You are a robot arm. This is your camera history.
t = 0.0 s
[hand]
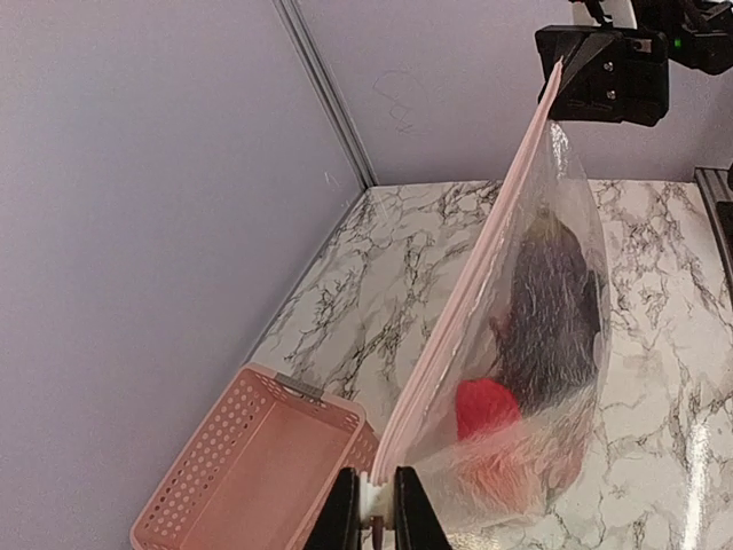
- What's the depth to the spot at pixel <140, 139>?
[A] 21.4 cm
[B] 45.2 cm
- B
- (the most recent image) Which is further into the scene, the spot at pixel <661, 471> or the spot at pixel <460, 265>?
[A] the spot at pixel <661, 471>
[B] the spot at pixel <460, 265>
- B
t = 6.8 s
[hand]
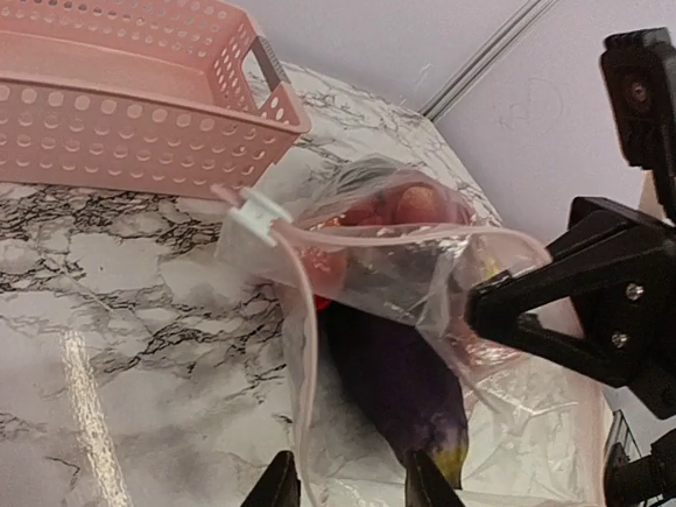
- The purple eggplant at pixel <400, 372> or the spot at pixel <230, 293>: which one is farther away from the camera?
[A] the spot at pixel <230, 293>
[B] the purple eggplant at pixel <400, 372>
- A
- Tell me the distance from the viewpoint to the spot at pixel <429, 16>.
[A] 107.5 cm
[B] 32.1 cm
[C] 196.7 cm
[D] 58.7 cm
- D
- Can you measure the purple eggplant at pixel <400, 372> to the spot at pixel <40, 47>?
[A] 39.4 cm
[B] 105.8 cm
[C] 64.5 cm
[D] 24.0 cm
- A
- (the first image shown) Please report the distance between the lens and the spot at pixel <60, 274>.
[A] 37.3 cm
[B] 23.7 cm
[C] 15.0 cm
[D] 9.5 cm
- A
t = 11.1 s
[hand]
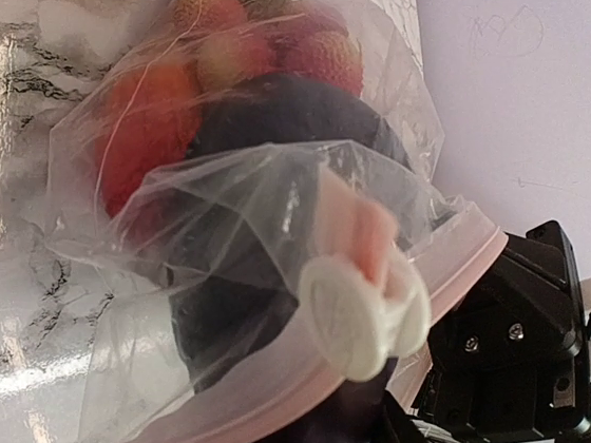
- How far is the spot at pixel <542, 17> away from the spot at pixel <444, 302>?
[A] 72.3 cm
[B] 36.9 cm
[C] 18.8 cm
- A
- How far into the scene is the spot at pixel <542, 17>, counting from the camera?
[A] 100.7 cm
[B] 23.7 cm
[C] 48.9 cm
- C
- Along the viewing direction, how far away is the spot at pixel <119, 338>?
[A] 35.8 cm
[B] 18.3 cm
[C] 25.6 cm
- B
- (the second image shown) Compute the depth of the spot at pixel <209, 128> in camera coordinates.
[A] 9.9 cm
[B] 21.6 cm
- B
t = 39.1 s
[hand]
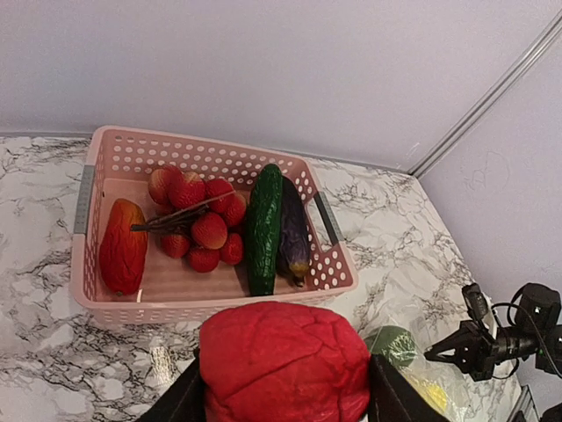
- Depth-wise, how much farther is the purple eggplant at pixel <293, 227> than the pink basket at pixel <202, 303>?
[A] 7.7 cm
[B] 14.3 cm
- B
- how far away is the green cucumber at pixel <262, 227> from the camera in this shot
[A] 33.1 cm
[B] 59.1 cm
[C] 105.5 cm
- A
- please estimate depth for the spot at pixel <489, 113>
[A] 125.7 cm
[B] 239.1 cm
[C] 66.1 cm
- C
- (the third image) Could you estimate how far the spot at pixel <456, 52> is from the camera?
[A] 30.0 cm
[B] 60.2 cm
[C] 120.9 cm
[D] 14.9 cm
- B
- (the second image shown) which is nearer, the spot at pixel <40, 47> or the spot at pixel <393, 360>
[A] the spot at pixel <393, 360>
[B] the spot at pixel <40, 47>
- A
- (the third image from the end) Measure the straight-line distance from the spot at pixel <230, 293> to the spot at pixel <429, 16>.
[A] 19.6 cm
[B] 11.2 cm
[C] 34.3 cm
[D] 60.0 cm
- D
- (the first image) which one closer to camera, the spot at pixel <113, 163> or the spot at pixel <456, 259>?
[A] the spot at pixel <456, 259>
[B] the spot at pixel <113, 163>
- B
